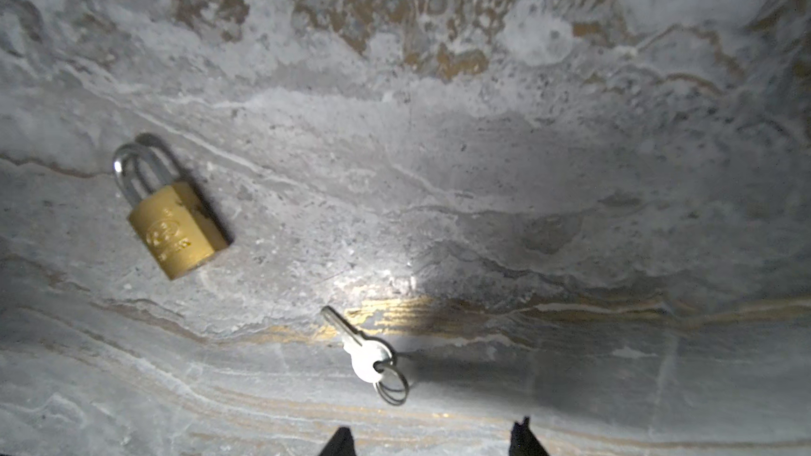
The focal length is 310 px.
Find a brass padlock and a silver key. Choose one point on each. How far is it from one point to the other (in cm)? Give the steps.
Brass padlock: at (175, 228), depth ≈ 10.3 cm
Silver key: at (369, 352), depth ≈ 11.6 cm
Difference in the image plane ≈ 7.4 cm
Depth difference = 11.6 - 10.3 = 1.3 cm
Distance = sqrt(difference in the image plane^2 + depth difference^2) = sqrt(7.4^2 + 1.3^2) = 7.5 cm
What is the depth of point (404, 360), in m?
0.114
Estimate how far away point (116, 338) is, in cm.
14.2
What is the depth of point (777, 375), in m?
0.090
